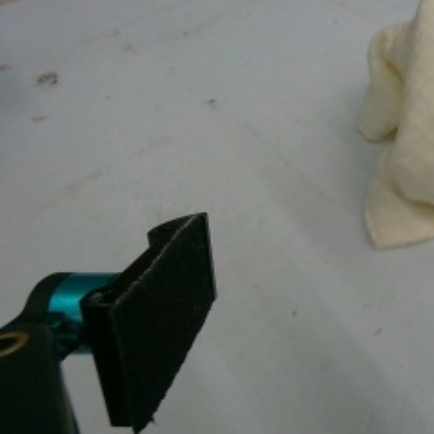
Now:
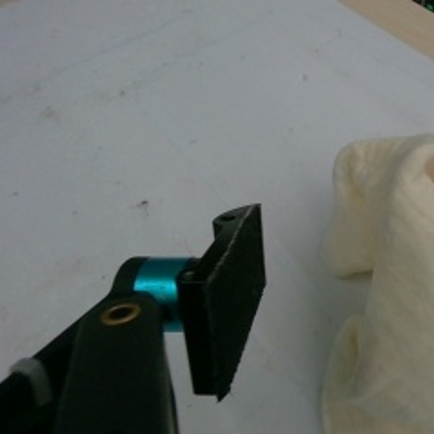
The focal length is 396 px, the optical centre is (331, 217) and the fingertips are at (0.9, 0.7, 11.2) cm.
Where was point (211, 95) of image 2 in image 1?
[259, 33]
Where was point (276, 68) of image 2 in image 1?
[311, 15]
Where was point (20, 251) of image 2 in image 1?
[117, 132]
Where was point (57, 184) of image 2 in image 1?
[140, 91]
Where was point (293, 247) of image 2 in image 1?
[334, 125]
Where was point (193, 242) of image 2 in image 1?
[255, 125]
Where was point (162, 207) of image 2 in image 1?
[227, 104]
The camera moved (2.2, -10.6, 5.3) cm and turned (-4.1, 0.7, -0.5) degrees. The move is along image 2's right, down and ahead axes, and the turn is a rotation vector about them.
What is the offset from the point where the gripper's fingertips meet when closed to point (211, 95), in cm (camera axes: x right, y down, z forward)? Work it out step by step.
In image 1: (259, 33)
Lens distortion: small
Without the rotation = (259, 33) rotated by (4.1, -0.7, 0.5) degrees = (253, -4)
Parallax in y = -4 − 95 = -99 px
Pixels from centre = -4 − 217 = -221 px
Depth = (focal length × move down − pixels from centre × move ahead) ÷ parallax = (396 × (-10.6) − (-221) × 5.3) ÷ (-99) = (-4197.6 − (-1171.3)) ÷ (-99) = -3026.3 ÷ (-99) = 30.6 cm
Right of the camera = (x − centre x) × depth ÷ focal length = (211 − 331) × 30.6 ÷ 396 = -9.3 cm
Down from the camera = (y − centre y) × depth ÷ focal length = (95 − 217) × 30.6 ÷ 396 = -9.4 cm
Offset = (right, down, depth) − fingertips = (-9.3, -9.4, 30.6) − (0.9, 0.7, 11.2) = (-10.2, -10.1, 19.4) cm
Between the fingers? no
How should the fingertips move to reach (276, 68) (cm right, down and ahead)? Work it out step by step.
In image 1: (311, 15)
Lens distortion: small
Without the rotation = (311, 15) rotated by (4.1, -0.7, 0.5) degrees = (307, -22)
Parallax in y = -22 − 68 = -90 px
Pixels from centre = -22 − 217 = -239 px
Depth = (focal length × move down − pixels from centre × move ahead) ÷ parallax = (396 × (-10.6) − (-239) × 5.3) ÷ (-90) = (-4197.6 − (-1266.7)) ÷ (-90) = -2930.9 ÷ (-90) = 32.6 cm
Right of the camera = (x − centre x) × depth ÷ focal length = (276 − 331) × 32.6 ÷ 396 = -4.5 cm
Down from the camera = (y − centre y) × depth ÷ focal length = (68 − 217) × 32.6 ÷ 396 = -12.3 cm
Offset = (right, down, depth) − fingertips = (-4.5, -12.3, 32.6) − (0.9, 0.7, 11.2) = (-5.4, -13.0, 21.4) cm
Between the fingers? no
